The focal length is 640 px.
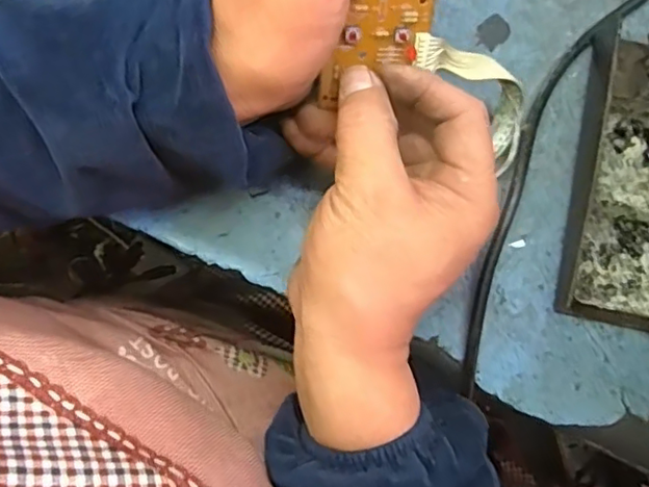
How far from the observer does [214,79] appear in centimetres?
25.2

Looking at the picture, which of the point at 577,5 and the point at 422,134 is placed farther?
the point at 577,5

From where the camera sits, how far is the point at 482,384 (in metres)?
0.342

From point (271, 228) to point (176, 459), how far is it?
5.62 inches

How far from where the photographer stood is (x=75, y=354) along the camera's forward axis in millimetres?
272

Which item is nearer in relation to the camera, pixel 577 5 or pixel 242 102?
pixel 242 102

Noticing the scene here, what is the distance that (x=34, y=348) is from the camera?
26.3 cm

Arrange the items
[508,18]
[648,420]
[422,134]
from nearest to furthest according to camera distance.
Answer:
[422,134] → [648,420] → [508,18]

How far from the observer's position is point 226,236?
357 millimetres

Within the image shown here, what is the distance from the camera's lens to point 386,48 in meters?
0.290

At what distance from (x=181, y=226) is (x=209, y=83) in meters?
0.124

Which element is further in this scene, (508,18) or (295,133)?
(508,18)

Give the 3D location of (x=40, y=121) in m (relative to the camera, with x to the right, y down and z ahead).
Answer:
(-0.123, -0.054, 0.276)

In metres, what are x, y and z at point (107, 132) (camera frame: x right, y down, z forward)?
(-0.092, -0.048, 0.270)

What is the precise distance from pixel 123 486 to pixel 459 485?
13.6 cm

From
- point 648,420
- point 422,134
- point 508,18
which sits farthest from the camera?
point 508,18

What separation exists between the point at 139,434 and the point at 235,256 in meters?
0.126

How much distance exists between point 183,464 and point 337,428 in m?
0.068

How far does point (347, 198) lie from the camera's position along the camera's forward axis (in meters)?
0.265

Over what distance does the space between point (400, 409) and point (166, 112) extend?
16.2 cm

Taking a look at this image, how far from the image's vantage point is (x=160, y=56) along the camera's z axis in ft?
0.863

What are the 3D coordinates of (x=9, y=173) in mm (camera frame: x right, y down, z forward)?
(-141, -32, 286)

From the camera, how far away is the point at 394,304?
0.882ft
